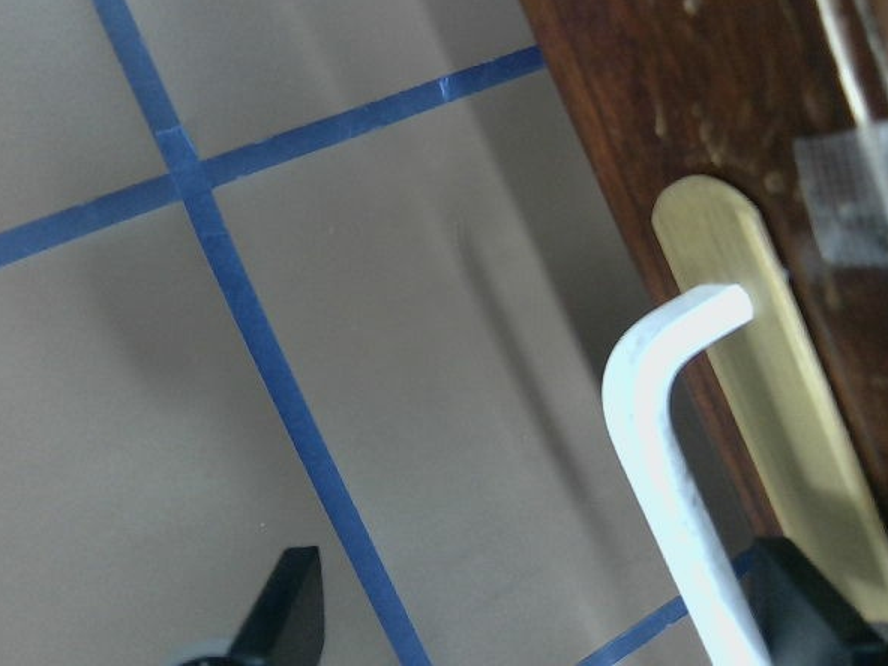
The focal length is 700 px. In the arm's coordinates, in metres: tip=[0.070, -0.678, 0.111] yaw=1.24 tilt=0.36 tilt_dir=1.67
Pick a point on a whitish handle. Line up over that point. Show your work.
Whitish handle: at (659, 443)
Going straight down, the gripper lands at: (416, 470)
Gap right in the image ≈ 0.021 m
Gap up in the image ≈ 0.028 m
Image right, in the arm's axes = (cos(yaw), sin(yaw)) = (cos(1.24), sin(1.24)) = (0.325, 0.946)
Image up, in the arm's axes = (-sin(yaw), cos(yaw)) = (-0.946, 0.325)
Move = gap right × image right + gap up × image up = 0.021 × (0.325, 0.946) + 0.028 × (-0.946, 0.325) = (-0.020, 0.029) m
Target = tip + move = (0.070, -0.678) + (-0.020, 0.029) = (0.050, -0.649) m
Length of the move = √((-0.020)² + 0.029²) = 0.035 m
Lined up already (within 0.02 m)? 0.035 ≥ 0.02, so no
